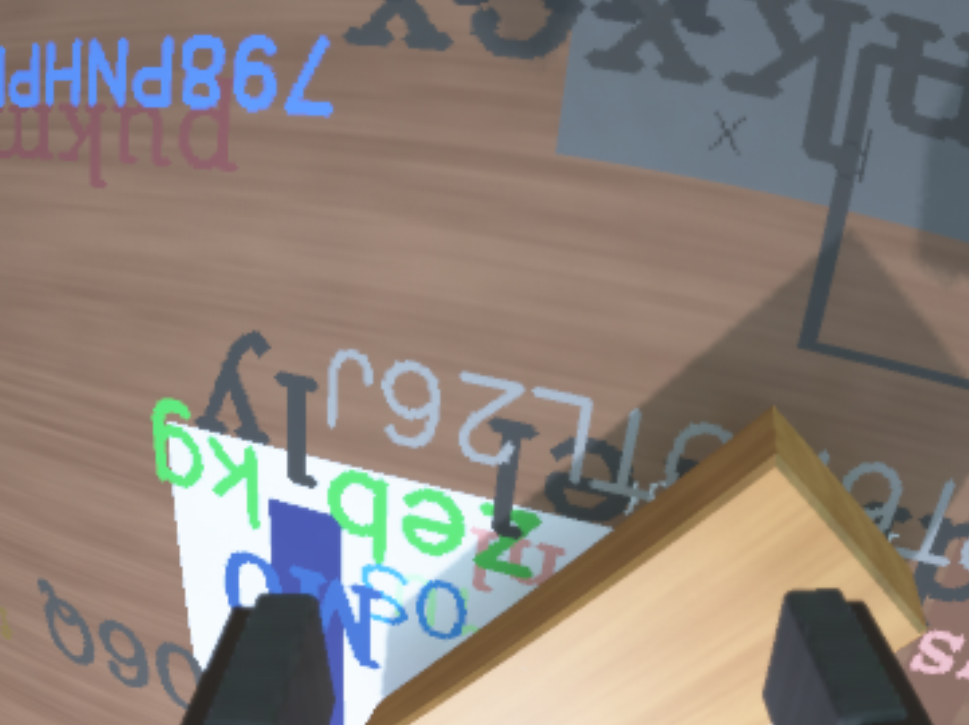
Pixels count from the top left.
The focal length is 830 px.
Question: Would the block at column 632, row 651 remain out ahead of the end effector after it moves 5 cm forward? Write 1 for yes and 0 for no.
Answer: 0

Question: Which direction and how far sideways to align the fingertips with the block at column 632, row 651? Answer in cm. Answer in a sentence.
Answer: Compared with the fingertips, the block at column 632, row 651 sits off to the side by 1.6 cm to the right.

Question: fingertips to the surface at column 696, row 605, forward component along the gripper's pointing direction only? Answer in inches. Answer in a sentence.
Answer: In the pointing direction, the distance still to close between the jaws and the surface at column 696, row 605 is 0.8 in.

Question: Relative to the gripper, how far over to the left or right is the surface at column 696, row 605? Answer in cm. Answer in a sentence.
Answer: The arm's lateral step to align the jaws with the surface at column 696, row 605 is 2.6 cm to the right.

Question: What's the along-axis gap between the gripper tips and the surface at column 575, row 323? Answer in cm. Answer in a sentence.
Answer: Ignoring sideways offset, the surface at column 575, row 323 is ahead of the fingertips along the tool axis by 5.1 cm.

